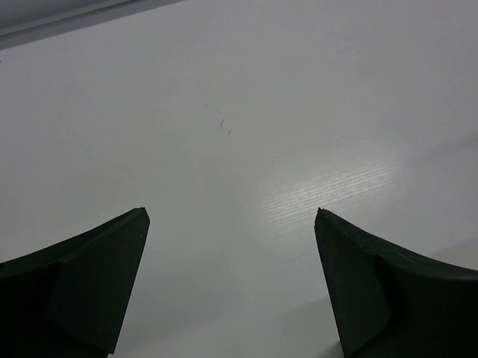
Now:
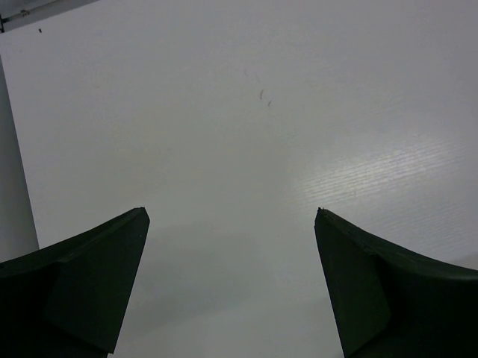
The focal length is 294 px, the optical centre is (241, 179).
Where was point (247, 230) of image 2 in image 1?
[211, 252]
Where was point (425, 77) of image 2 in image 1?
[364, 109]
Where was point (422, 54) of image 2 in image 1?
[360, 90]
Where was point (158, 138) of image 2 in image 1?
[123, 166]
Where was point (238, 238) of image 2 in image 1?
[203, 260]
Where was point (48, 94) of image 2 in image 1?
[6, 123]
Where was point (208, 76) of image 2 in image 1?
[171, 107]
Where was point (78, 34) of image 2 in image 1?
[40, 65]
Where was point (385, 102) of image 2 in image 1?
[332, 131]
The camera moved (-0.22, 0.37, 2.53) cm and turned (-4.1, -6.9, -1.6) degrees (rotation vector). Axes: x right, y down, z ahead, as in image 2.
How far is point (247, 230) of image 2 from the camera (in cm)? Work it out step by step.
Match in image 1: (211, 252)
Lens distortion: small
With the camera's turn undone = (211, 252) rotated by (4.1, 6.9, 1.6) degrees = (245, 229)
Parallax in x = 245 - 247 = -2 px, too small to triangulate
Estimated depth ≈ 37.3 cm
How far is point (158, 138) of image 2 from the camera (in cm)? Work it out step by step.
Match in image 1: (123, 166)
Lens distortion: small
With the camera's turn undone = (123, 166) rotated by (4.1, 6.9, 1.6) degrees = (163, 143)
Parallax in x = 163 - 158 = 5 px, too small to triangulate
Estimated depth ≈ 39.5 cm
